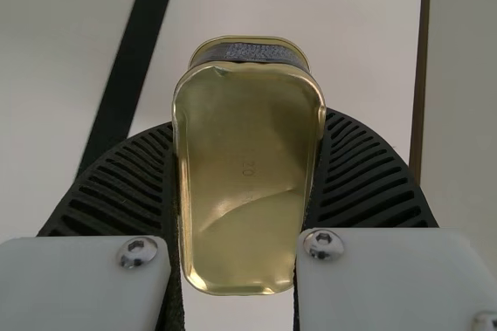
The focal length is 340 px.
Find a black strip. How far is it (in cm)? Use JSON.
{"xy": [126, 81], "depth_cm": 25.5}
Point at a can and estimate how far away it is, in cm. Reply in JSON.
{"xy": [250, 108], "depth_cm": 10.0}
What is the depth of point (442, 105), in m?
0.44
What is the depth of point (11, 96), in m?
0.22
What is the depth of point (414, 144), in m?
0.41
